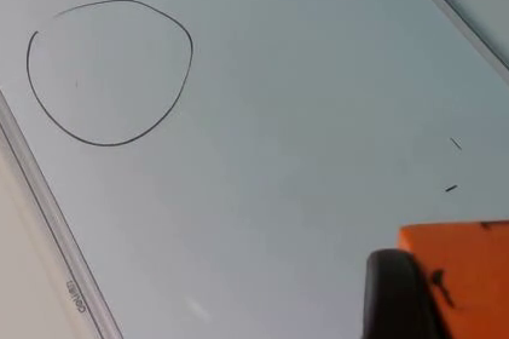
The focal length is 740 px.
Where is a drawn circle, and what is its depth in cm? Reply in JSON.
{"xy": [108, 63], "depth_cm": 56.5}
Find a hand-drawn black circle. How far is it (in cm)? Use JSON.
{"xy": [119, 0], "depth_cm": 60.4}
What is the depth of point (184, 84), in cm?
56.5
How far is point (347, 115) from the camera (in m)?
0.573
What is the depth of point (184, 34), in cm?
59.3
